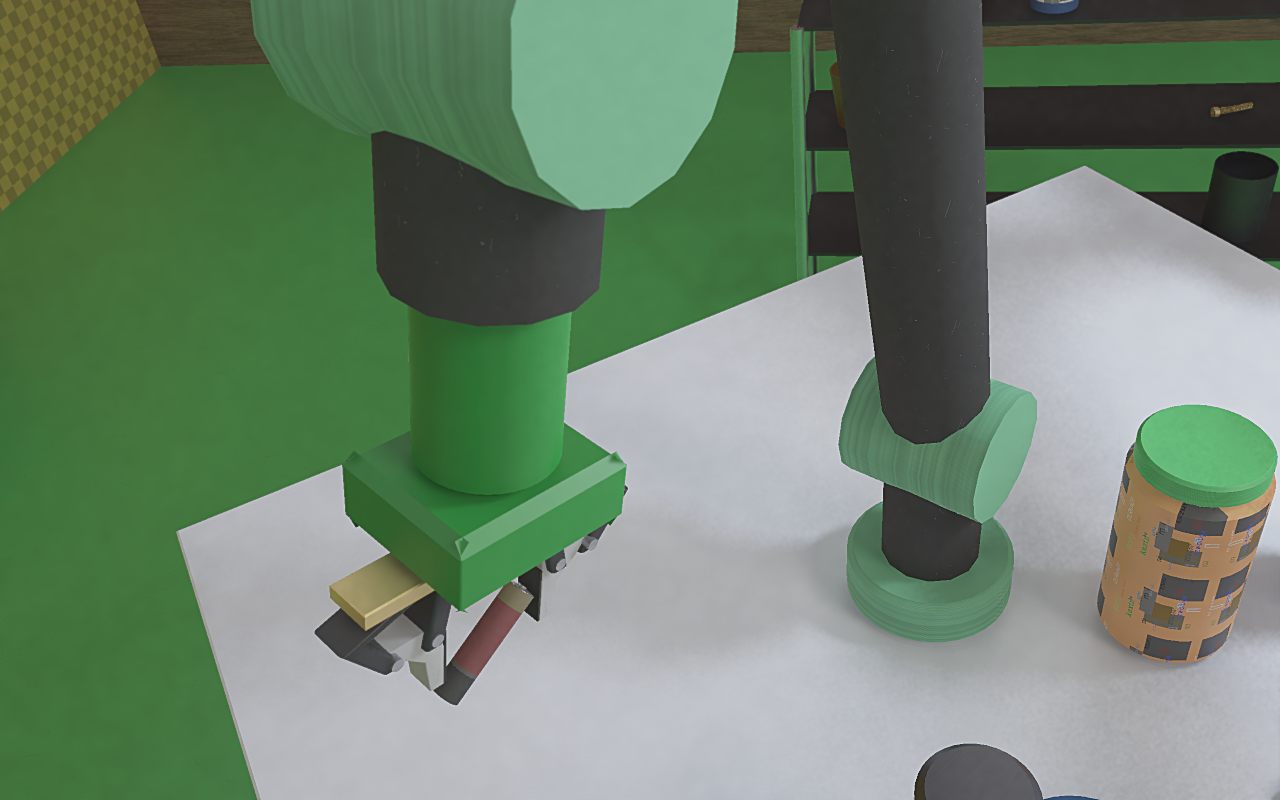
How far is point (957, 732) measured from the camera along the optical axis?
68.3cm

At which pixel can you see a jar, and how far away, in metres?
(1186, 531), 0.631 metres

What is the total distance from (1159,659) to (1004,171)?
2.41m

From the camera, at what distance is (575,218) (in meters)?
0.29

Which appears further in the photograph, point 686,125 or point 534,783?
point 534,783

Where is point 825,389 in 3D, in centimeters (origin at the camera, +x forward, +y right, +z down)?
(92.6, 14.3, -0.8)

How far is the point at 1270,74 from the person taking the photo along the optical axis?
315.5 centimetres

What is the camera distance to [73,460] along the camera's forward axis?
245.1 cm

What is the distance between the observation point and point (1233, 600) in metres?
0.67

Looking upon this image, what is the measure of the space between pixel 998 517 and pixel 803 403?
0.18 meters

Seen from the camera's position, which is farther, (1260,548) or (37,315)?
(37,315)

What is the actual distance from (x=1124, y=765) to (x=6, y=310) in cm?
293.4

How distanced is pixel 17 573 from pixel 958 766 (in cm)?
213.4

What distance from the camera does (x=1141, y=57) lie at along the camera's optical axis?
3308 mm

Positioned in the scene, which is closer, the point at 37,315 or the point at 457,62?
the point at 457,62

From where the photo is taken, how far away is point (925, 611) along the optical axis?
0.71 meters

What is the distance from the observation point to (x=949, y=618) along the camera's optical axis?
713mm

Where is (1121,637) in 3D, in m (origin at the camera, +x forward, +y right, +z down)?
(0.707, 0.283, 0.140)
